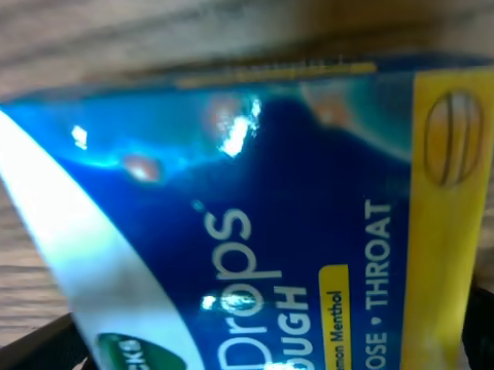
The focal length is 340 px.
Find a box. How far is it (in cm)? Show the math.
Pixel: (279, 195)
Opposite edges: (20, 213), (482, 213)
Size in the image = 482 − 20 = 462 px
Real size ≈ 8.0 cm
Depth = focal length × real size / size in the image = 340 × 8.0 / 462 = 5.9 cm
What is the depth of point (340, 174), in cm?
5.2
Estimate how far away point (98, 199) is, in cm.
5.6
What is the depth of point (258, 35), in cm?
7.0
